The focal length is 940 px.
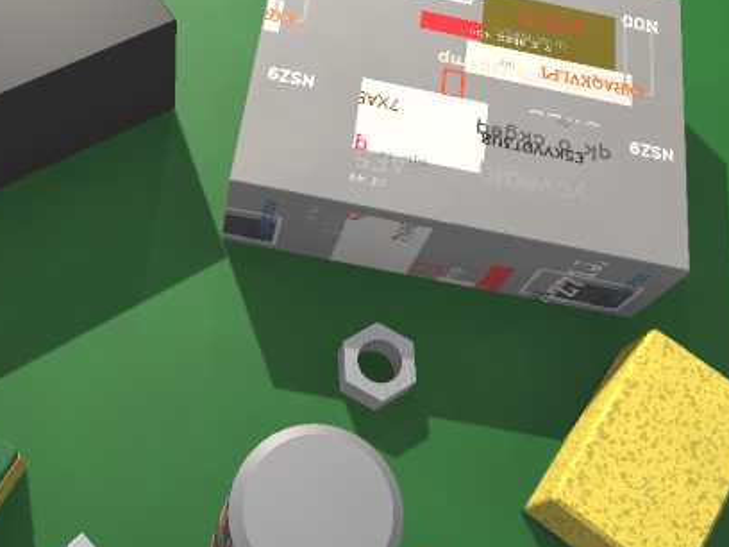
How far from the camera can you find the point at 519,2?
46.7cm

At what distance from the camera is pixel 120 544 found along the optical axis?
1.286 ft

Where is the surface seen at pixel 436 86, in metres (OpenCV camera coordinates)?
(0.034, -0.087, 0.438)

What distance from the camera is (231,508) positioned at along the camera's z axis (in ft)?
0.91

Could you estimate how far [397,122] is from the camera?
42.7 centimetres

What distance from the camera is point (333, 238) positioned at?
438 millimetres

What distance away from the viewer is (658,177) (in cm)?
44.2

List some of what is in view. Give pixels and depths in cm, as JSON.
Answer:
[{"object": "nut", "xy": [392, 351], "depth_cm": 43.7}]

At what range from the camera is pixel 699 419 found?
1.379 feet

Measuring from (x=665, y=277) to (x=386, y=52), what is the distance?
16.4 cm

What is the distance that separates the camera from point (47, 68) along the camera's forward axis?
0.39 metres

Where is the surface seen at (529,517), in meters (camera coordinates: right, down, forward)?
(0.073, 0.108, 0.426)
